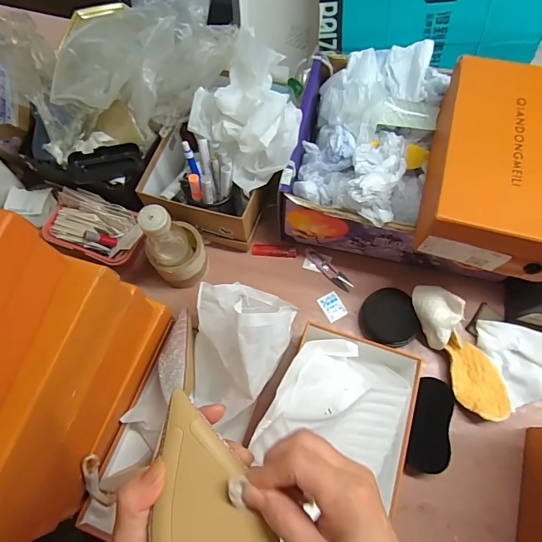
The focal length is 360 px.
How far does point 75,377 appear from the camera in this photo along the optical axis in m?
0.367

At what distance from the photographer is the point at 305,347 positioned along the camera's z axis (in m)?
0.498

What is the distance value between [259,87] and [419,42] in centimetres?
27.2

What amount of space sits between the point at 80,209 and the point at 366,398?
1.813 ft

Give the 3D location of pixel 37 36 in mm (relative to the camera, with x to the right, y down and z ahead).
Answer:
(-322, -323, 502)

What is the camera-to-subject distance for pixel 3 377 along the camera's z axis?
0.307m

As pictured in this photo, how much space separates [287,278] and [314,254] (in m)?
0.064

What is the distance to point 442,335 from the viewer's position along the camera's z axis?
531mm

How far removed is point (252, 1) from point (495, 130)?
1.561 feet

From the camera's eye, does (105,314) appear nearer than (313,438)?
No

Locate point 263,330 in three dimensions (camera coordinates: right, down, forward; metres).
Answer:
(-0.010, 0.078, 0.476)

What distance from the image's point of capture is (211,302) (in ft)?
1.710

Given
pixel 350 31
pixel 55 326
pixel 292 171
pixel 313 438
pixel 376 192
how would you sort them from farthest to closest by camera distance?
pixel 350 31
pixel 292 171
pixel 376 192
pixel 55 326
pixel 313 438

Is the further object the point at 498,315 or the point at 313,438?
the point at 498,315

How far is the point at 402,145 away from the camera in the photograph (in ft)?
1.784

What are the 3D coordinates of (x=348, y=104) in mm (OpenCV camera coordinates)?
(127, -272, 597)

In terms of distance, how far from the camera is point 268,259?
66.0 centimetres

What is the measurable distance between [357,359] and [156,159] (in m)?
0.462

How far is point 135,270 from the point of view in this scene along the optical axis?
65.2 centimetres

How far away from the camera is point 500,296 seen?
616mm

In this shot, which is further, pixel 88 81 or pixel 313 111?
pixel 313 111

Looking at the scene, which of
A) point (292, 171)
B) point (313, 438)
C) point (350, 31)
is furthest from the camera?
point (350, 31)

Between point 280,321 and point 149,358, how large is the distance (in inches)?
8.02
